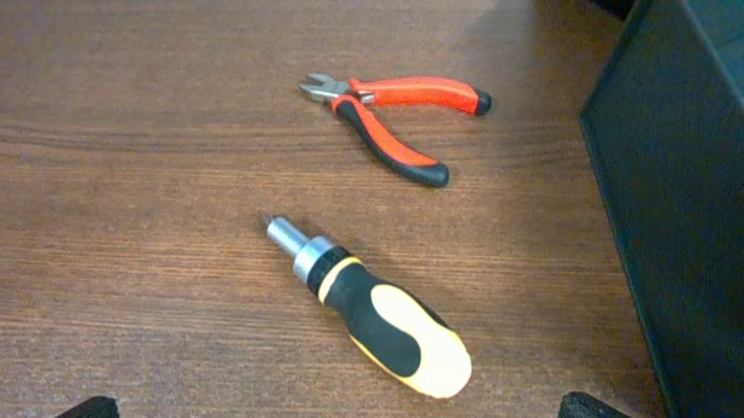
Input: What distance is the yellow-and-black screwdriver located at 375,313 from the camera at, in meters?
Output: 0.178m or so.
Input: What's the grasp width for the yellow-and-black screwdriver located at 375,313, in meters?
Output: The yellow-and-black screwdriver located at 375,313: about 0.024m.
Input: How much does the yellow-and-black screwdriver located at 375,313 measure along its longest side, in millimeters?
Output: 113mm or so.
